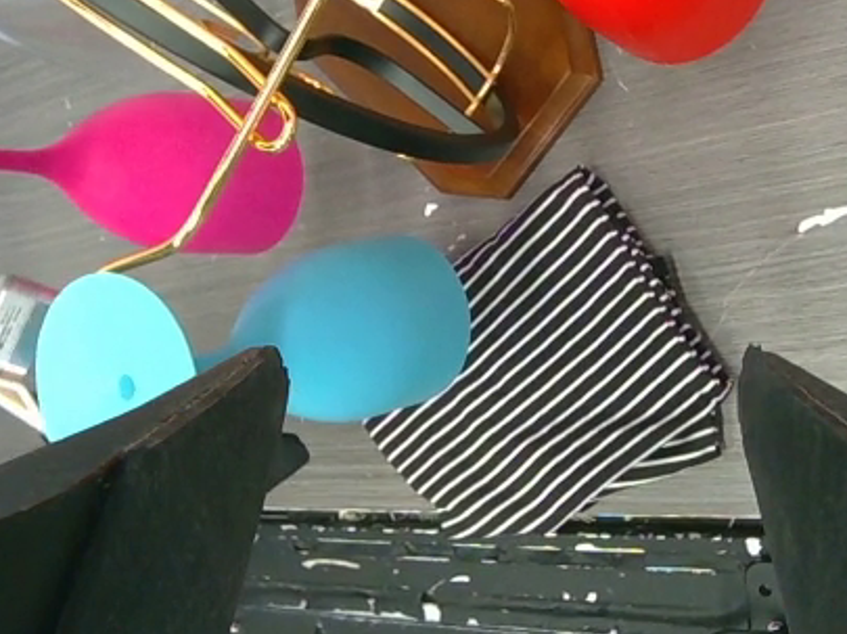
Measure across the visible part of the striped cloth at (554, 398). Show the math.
Actual size ≈ 15.7 cm
Endpoints: (456, 268), (621, 486)
Size in pixels = √((621 − 456)² + (486 − 268)²) = 273 px
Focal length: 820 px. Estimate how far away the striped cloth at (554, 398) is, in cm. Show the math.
Depth = focal length × actual size / size in pixels = 820 × 15.7 / 273 = 47.2 cm
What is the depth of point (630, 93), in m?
0.46
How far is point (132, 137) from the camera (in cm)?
36.1
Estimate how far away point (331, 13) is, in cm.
52.8
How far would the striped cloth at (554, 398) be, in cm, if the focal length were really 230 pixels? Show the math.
Depth = focal length × actual size / size in pixels = 230 × 15.7 / 273 = 13.2 cm
